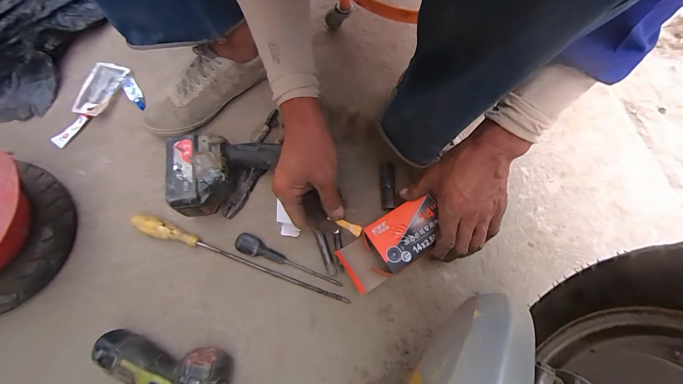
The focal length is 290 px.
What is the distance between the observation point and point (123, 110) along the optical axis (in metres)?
0.534

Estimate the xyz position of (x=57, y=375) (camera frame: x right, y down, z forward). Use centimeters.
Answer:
(-40.6, 26.3, 41.5)

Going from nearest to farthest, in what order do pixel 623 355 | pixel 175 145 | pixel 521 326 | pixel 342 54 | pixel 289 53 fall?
pixel 521 326
pixel 623 355
pixel 289 53
pixel 175 145
pixel 342 54

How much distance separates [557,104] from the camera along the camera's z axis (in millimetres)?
306

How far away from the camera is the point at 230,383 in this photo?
1.328 feet

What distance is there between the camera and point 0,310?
0.417 metres

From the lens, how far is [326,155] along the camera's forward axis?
12.83 inches

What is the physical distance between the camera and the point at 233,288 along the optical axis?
44.4cm

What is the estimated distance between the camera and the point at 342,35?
0.582 m

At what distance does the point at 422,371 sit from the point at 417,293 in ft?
0.779

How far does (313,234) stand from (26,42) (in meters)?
0.627

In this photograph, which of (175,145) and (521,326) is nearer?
(521,326)

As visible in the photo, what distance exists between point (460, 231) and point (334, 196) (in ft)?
0.537

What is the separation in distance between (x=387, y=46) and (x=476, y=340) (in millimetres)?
551

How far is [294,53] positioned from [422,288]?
0.364 metres

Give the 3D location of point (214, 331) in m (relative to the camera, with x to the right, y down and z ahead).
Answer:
(-0.188, 0.205, 0.427)

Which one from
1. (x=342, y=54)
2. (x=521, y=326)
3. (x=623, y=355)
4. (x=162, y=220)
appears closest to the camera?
(x=521, y=326)

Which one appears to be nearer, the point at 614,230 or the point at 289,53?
the point at 289,53

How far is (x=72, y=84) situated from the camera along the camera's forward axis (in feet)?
1.826

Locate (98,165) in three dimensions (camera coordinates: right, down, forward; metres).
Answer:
(-0.425, -0.046, 0.508)

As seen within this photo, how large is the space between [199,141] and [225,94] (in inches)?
4.90

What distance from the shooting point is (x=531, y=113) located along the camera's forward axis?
0.305 meters
